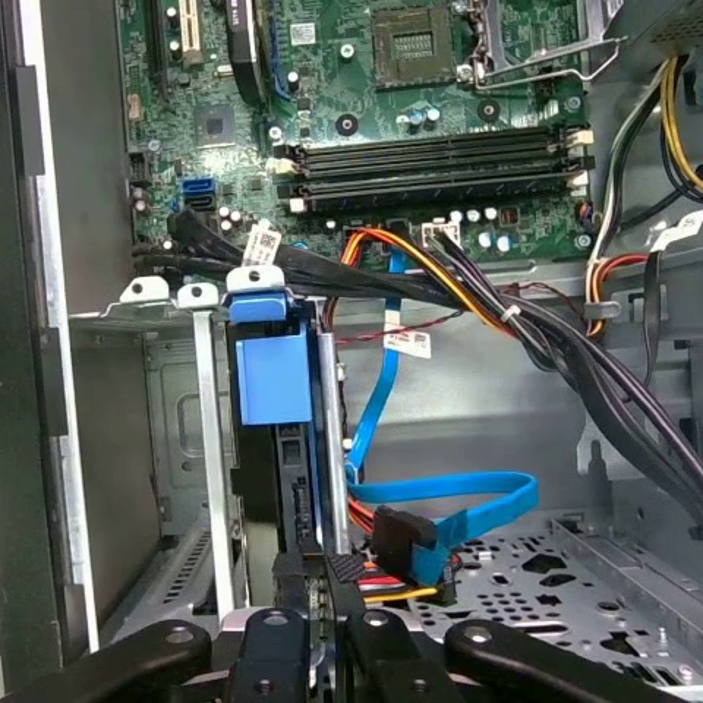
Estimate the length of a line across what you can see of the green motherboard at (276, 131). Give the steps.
True span ≈ 22.3 cm
Edges: (129, 131), (549, 131)
Apparent span = 549 - 129 = 420 px
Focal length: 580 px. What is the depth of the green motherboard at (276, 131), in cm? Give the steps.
Distance = focal length × true span / apparent span = 580 × 22.3 / 420 = 30.8 cm
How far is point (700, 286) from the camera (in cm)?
22.4
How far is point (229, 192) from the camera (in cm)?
31.4
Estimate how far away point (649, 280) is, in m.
0.243
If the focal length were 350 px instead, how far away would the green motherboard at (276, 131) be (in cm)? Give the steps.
Distance = focal length × true span / apparent span = 350 × 22.3 / 420 = 18.6 cm
